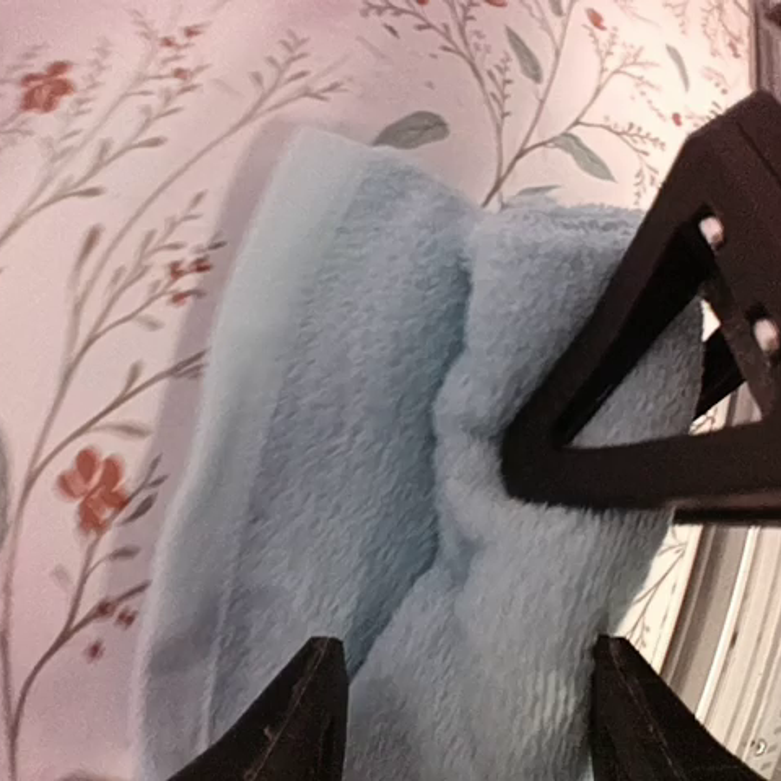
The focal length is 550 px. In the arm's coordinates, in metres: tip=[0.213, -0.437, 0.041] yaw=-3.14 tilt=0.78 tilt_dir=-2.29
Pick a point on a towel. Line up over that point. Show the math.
Towel: at (396, 316)
Spot straight below the gripper: (439, 647)
Error right in the picture ≈ -0.001 m
Error up in the picture ≈ 0.070 m
Picture right, in the arm's axes = (cos(yaw), sin(yaw)) = (cos(-3.14), sin(-3.14)) = (-1.000, -0.002)
Picture up, in the arm's axes = (-sin(yaw), cos(yaw)) = (0.002, -1.000)
Move = error right * picture right + error up * picture up = -0.001 * (-1.000, -0.002) + 0.070 * (0.002, -1.000) = (0.001, -0.070) m
New position = tip + move = (0.213, -0.437) + (0.001, -0.070) = (0.214, -0.507) m
Distance to move = sqrt(0.001^2 + (-0.070)^2) = 0.070 m
Lined up before the move (within 0.02 m)? 0.070 >= 0.02, so no
